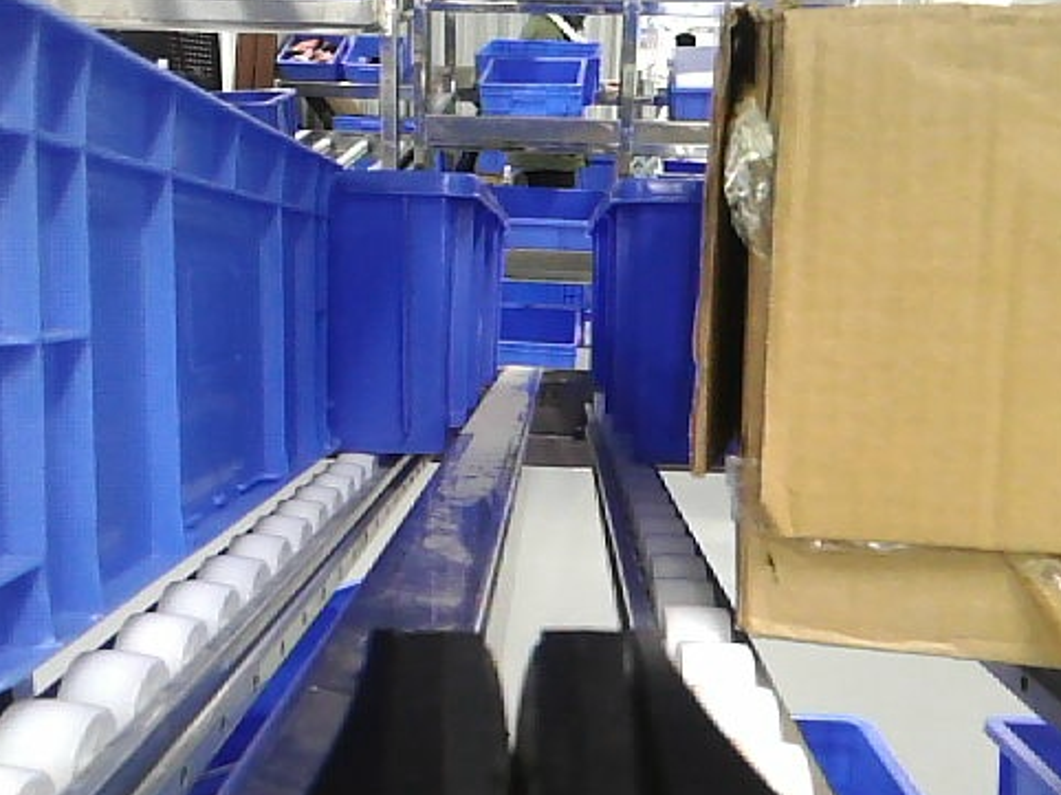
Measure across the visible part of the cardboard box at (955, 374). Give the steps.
True size: about 19.6 cm
Edge pixels: (955, 7), (955, 652)
Apparent size = 652 - 7 = 645 px
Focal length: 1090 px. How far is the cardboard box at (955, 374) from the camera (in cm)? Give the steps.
Depth = focal length * true size / apparent size = 1090 * 19.6 / 645 = 33.1 cm
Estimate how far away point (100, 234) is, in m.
0.313
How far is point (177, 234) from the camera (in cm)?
37.6
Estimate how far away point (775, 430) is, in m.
0.330
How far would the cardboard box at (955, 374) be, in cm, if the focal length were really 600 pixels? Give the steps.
Depth = focal length * true size / apparent size = 600 * 19.6 / 645 = 18.2 cm
